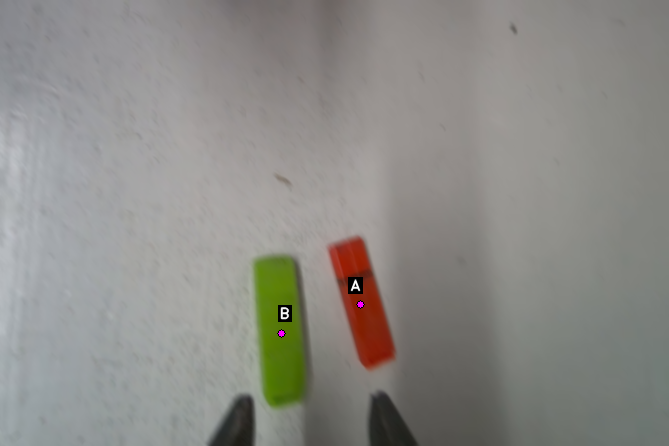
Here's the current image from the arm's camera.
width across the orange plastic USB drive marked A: 0.018 m.
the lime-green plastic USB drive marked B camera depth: 0.144 m.
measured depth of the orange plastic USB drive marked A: 0.158 m.
